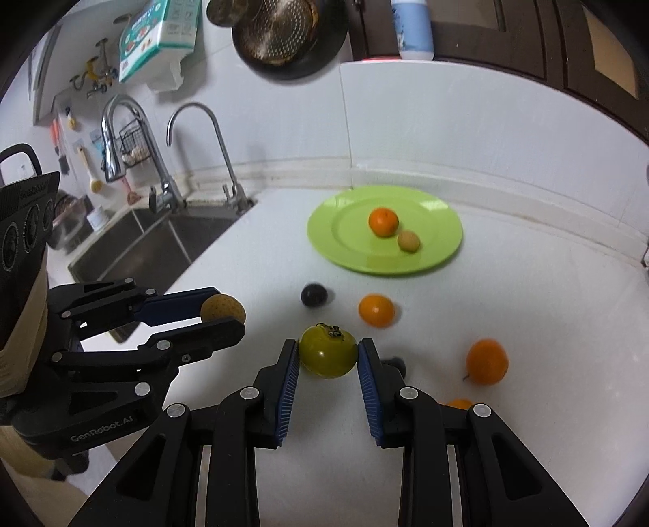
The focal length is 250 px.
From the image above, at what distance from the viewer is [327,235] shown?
342 mm

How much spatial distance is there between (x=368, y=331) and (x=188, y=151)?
0.691 metres

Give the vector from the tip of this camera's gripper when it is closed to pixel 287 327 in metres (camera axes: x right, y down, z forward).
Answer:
(-0.044, 0.015, 0.129)

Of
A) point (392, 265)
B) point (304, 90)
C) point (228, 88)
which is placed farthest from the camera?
point (228, 88)

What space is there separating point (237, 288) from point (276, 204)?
0.749 feet

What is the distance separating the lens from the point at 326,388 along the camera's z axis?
205 mm

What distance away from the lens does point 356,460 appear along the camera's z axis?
0.156m

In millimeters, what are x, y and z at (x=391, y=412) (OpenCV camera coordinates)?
(20, 42, 70)

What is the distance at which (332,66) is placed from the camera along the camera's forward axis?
0.309m

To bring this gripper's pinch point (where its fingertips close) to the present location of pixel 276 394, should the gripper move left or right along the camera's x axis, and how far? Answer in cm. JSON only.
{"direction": "left", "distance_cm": 1.8}

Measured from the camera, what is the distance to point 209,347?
11.4 cm

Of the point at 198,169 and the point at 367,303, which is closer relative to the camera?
the point at 367,303

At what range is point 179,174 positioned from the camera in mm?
644

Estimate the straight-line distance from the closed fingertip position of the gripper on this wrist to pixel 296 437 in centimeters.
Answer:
10.8

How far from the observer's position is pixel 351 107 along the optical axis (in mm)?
358

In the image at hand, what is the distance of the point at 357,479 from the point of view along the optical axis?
0.472ft

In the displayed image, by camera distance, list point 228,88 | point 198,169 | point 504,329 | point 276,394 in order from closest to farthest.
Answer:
point 276,394, point 504,329, point 228,88, point 198,169

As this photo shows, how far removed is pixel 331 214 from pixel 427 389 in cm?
28.6

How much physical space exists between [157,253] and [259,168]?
0.302 meters

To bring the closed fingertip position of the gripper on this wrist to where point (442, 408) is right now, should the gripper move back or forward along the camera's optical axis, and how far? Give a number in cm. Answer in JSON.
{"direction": "back", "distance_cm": 6.1}

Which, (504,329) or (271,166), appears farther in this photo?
(271,166)

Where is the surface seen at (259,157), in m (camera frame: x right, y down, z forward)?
(-0.156, -0.279, 0.508)

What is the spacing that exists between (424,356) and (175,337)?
20.1 cm

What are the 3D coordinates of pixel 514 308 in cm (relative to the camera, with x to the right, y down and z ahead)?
(21.3, 3.4, 22.6)

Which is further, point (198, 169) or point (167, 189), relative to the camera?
point (198, 169)

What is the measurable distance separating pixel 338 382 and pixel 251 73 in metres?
0.548

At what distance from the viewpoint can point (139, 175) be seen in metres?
0.742
